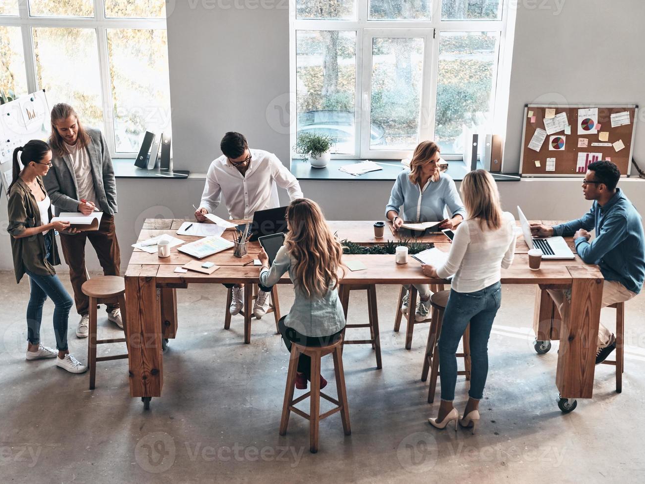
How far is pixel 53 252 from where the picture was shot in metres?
4.15

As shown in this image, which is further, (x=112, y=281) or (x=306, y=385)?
(x=112, y=281)

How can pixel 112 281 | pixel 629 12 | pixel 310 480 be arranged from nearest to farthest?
pixel 310 480, pixel 112 281, pixel 629 12

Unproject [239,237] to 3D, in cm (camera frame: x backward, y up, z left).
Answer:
(-415, 3, 52)

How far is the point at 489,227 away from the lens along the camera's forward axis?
330cm

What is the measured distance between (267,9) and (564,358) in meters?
3.41

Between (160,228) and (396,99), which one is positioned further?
(396,99)

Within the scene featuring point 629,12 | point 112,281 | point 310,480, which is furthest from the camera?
point 629,12

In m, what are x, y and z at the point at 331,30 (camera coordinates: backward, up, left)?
(-5.72, 1.82, -0.08)

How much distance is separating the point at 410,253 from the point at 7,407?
2.60 meters

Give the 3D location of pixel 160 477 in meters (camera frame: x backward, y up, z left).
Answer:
(-3.40, -1.21, 0.83)

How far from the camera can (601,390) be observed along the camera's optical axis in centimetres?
417

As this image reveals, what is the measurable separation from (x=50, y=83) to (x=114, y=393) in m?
3.06

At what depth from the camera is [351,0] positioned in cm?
566

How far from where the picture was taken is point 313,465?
350 cm

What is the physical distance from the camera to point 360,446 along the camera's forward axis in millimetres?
3641

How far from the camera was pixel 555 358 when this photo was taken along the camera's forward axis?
14.9 ft

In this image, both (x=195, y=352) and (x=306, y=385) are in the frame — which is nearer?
(x=306, y=385)

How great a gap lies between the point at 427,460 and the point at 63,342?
2.45 metres

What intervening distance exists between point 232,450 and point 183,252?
3.94ft

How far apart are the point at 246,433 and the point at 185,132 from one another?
278 centimetres

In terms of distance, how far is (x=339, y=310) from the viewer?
3.44 metres

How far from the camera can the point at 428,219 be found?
4.65 meters
